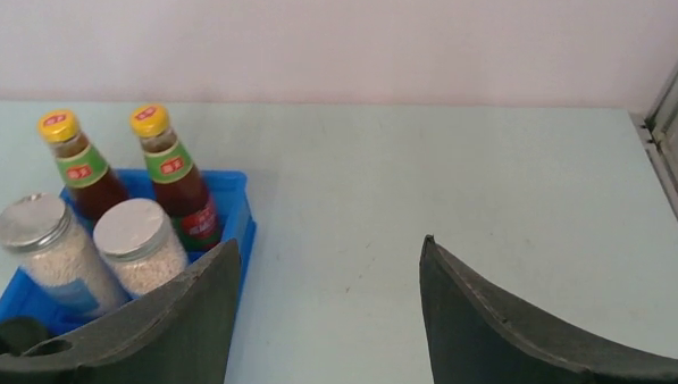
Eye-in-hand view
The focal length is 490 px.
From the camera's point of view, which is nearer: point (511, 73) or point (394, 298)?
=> point (394, 298)
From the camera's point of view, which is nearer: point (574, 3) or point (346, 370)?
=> point (346, 370)
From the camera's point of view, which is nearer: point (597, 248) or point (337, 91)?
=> point (597, 248)
